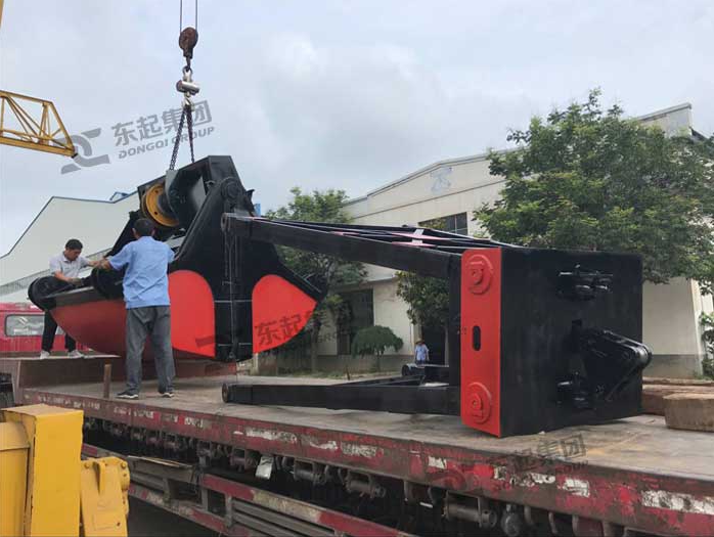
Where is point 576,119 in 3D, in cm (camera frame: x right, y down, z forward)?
(457, -311, 1255)

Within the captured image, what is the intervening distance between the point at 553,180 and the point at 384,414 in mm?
10042

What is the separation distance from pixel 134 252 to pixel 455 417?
8.31 feet

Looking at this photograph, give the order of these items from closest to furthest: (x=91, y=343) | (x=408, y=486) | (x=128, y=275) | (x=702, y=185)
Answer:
(x=408, y=486)
(x=128, y=275)
(x=91, y=343)
(x=702, y=185)

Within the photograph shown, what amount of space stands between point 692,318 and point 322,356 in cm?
1133

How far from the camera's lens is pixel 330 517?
2.51 metres

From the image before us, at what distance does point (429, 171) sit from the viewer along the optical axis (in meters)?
17.3

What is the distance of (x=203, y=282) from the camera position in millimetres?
4508

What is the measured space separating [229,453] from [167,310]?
1.43m

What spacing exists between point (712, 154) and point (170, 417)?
37.8 ft

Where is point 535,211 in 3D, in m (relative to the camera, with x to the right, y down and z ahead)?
(3.49, -1.12, 11.79)

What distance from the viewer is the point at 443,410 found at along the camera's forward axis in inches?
98.8

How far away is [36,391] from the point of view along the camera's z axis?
470 centimetres

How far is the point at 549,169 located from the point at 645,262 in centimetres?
277

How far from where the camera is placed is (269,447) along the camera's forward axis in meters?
2.71

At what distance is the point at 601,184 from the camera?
1152 centimetres

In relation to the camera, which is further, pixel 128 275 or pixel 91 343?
pixel 91 343

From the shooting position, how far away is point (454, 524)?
2.25 metres

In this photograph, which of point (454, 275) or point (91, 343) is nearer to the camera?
point (454, 275)

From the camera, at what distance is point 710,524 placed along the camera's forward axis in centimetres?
138

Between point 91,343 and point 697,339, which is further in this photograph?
point 697,339

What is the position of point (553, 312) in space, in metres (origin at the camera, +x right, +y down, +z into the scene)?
(0.74, 0.17, 2.28)

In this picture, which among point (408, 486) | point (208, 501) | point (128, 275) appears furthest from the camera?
point (128, 275)
